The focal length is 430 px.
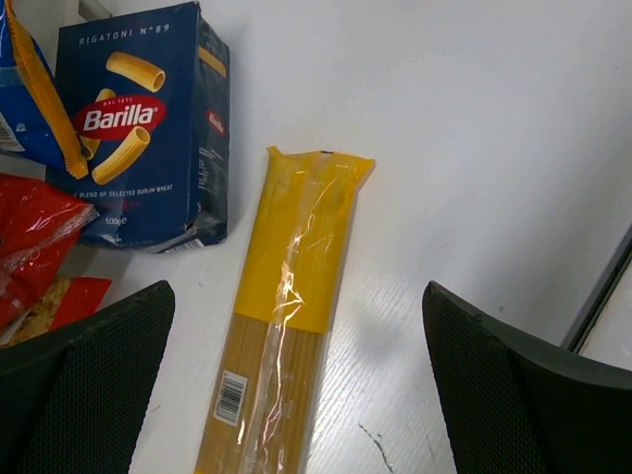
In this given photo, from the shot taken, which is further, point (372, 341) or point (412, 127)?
point (412, 127)

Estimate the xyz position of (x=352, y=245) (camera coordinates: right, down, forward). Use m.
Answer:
(0.031, 0.007, 0.358)

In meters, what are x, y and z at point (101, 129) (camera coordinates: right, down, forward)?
(-0.179, -0.089, 0.354)

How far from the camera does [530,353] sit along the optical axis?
85 millimetres

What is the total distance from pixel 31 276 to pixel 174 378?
0.144 m

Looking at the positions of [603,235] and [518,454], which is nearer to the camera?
[518,454]

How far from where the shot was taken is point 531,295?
0.316m

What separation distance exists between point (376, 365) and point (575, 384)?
28.3 cm

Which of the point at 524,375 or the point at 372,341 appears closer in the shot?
the point at 524,375

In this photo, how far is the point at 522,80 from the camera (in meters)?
0.345

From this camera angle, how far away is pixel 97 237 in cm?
34.1

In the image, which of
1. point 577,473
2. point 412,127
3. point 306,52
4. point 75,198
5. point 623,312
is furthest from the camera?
point 306,52

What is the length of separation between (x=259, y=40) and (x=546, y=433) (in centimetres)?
42.4

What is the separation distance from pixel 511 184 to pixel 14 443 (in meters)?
0.341

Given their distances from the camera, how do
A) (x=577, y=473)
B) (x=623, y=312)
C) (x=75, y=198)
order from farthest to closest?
1. (x=75, y=198)
2. (x=623, y=312)
3. (x=577, y=473)

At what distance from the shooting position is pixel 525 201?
1.077ft

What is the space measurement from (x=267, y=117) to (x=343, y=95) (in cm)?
7.3

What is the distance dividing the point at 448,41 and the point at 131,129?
27.8 centimetres

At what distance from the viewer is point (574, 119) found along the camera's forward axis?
0.330 metres

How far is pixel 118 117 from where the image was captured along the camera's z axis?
1.152ft

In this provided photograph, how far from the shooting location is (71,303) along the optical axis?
336mm

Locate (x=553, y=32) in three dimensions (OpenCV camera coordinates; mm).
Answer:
(192, -166, 346)

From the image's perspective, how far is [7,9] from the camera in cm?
28.3
